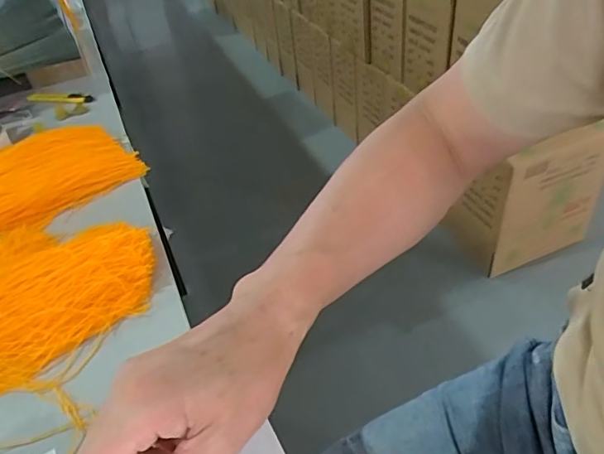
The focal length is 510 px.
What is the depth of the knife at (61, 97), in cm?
83.2
